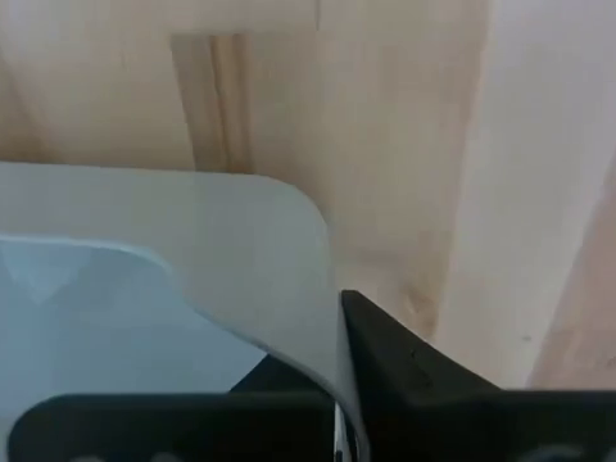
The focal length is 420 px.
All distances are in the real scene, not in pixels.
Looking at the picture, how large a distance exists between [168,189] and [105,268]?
0.190 ft

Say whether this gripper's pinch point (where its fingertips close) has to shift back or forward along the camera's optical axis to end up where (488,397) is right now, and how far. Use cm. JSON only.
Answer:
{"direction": "back", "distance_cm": 7.2}

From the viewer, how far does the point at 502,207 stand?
5.56 inches

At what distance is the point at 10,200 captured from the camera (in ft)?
0.367

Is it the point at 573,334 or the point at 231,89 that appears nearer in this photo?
the point at 231,89

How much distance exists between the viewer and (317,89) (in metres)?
0.126

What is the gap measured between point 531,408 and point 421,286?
0.130m

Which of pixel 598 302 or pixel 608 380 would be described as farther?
pixel 608 380

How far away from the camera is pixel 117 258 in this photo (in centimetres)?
15.7

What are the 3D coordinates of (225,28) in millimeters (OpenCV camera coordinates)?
(-24, -58, 119)

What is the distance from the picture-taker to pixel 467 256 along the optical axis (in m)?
0.153

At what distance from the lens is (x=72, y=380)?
188 mm

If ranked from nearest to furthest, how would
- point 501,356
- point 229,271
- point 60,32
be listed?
point 229,271 → point 60,32 → point 501,356

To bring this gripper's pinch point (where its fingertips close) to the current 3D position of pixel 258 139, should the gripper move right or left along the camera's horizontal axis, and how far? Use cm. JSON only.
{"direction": "left", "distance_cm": 2.4}

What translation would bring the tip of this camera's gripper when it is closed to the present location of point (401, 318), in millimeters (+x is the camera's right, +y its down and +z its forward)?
(30, 17, 64)

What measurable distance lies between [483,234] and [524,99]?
4.7 centimetres

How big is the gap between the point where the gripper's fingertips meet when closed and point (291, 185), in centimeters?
4.5

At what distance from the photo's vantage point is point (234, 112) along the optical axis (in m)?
0.133

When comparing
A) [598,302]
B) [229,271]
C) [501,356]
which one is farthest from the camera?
[501,356]

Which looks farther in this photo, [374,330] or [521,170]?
[521,170]

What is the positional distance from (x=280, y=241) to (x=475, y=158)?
0.230ft

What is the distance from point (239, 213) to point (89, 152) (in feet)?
0.228

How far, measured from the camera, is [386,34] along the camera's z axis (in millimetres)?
116

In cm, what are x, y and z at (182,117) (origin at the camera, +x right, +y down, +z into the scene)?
(-4.1, -3.7, 13.5)

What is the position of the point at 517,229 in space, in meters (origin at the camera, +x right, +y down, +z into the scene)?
(0.072, -0.001, 0.145)

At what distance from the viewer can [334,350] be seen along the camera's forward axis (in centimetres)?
7.3

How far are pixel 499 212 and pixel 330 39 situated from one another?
0.079 m
